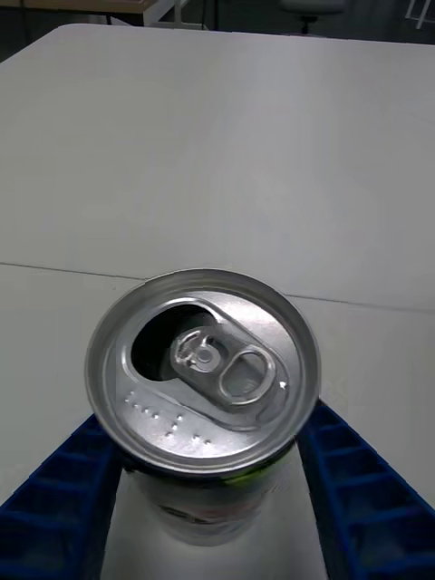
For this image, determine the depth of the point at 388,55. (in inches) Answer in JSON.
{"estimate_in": 22.4}
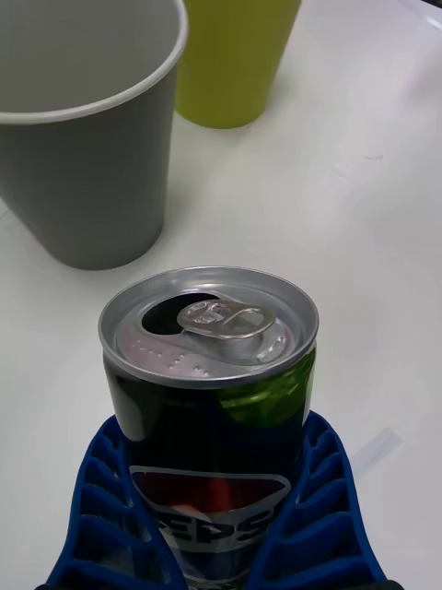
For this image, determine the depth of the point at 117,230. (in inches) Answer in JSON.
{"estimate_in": 14.2}
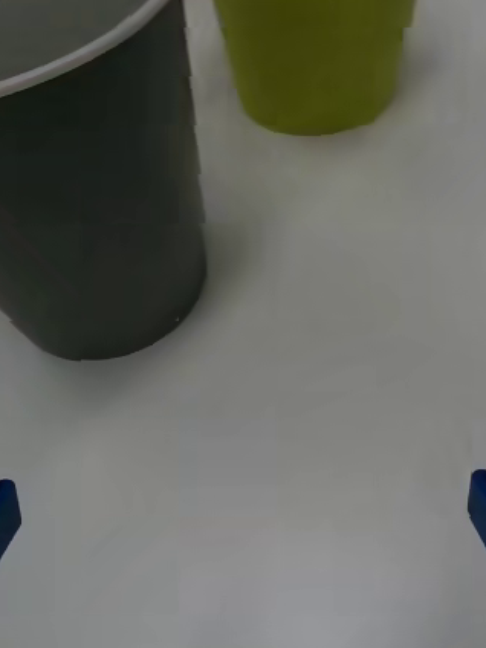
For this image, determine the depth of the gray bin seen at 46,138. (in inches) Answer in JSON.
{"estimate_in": 10.2}
